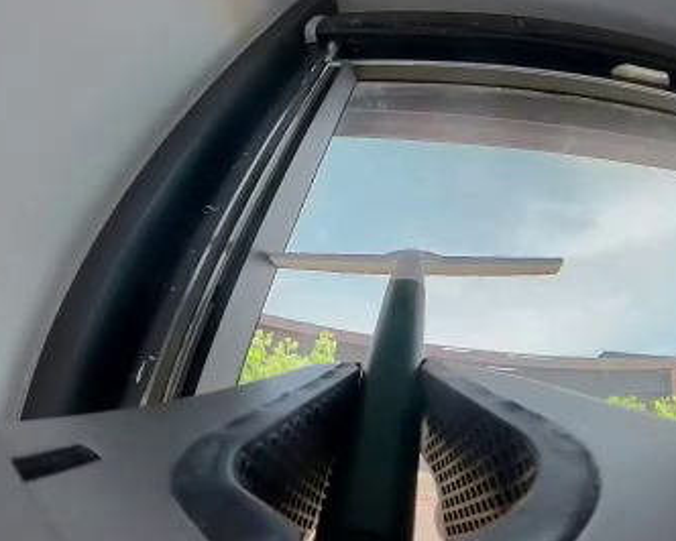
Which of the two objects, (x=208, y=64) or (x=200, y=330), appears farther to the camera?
(x=208, y=64)

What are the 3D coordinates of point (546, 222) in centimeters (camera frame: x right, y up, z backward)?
(21.3, 4.3, -26.6)

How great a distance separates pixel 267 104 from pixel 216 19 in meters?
0.108

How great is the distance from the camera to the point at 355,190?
33.2 centimetres

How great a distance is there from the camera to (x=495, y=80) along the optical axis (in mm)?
337

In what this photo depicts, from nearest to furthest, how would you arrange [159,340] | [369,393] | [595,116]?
1. [369,393]
2. [159,340]
3. [595,116]

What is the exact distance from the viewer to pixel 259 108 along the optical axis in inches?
10.87

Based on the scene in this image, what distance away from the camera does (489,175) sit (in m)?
0.303

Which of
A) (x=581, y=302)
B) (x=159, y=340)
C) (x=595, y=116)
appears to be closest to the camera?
(x=159, y=340)

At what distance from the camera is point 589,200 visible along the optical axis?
25.9 cm

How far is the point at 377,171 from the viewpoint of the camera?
0.337 m

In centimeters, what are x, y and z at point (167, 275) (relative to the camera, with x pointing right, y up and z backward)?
(-11.9, -0.6, -20.9)

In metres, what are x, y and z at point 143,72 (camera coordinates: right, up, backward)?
(-0.163, 0.149, -0.199)

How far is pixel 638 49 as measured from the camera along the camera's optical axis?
0.186 metres

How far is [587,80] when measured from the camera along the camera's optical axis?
0.751 ft

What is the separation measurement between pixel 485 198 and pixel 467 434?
0.274 m

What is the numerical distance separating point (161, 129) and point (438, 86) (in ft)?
1.192

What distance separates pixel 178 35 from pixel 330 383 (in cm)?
30.0

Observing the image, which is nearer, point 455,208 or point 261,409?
point 261,409

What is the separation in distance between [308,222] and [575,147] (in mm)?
338

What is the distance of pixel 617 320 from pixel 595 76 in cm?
27.0

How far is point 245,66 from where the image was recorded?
268 mm

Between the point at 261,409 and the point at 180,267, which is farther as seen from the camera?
the point at 180,267
